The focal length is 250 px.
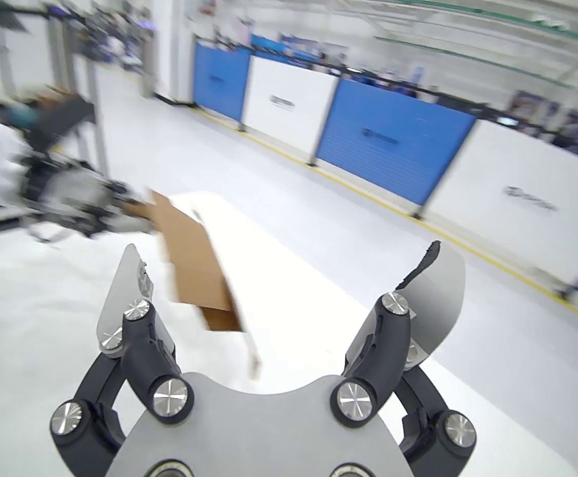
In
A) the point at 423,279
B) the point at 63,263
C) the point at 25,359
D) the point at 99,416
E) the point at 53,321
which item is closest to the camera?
the point at 99,416

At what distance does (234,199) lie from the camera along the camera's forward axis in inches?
77.50

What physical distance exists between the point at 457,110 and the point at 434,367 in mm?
2486

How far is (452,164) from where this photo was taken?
2327mm

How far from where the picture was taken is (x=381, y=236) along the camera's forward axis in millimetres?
2161

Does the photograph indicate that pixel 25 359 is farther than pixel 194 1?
No

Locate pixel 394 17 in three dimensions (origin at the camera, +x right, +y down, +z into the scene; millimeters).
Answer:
(1306, -2746, 2908)

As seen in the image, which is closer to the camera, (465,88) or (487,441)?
(487,441)

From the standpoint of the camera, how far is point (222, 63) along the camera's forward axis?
3152mm

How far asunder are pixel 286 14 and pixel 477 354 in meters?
4.520

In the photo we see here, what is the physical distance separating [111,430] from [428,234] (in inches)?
107.72

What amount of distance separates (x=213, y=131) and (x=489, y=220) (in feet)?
10.688

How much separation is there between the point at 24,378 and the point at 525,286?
3.059m

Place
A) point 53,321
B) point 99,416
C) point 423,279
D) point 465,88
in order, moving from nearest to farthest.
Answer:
point 99,416, point 423,279, point 53,321, point 465,88

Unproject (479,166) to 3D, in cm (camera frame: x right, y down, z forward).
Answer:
(168.7, -63.8, 222.4)

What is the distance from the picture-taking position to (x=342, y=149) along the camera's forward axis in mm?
2788

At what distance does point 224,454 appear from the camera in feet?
0.161

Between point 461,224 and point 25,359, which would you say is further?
point 461,224

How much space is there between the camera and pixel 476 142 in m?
2.159

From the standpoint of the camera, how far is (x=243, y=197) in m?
2.023

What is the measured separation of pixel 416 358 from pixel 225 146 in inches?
121.12

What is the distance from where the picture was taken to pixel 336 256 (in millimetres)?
1768

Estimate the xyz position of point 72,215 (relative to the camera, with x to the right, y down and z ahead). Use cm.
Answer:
(-24.5, -2.5, 25.3)
